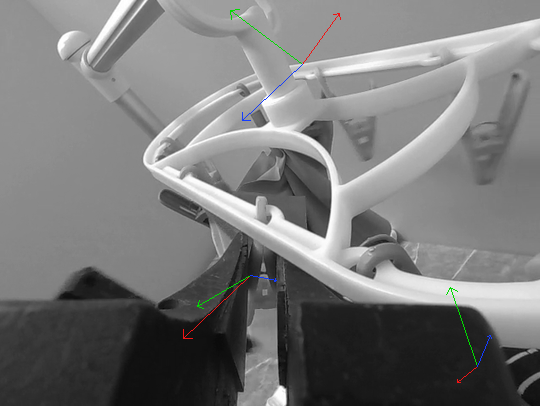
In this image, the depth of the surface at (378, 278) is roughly 8.6 centimetres.
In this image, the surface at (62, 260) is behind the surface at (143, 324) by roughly 69.1 centimetres.
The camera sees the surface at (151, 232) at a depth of 85.0 centimetres.
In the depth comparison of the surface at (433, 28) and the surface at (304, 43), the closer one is the surface at (433, 28).
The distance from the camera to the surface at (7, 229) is 66.3 centimetres.
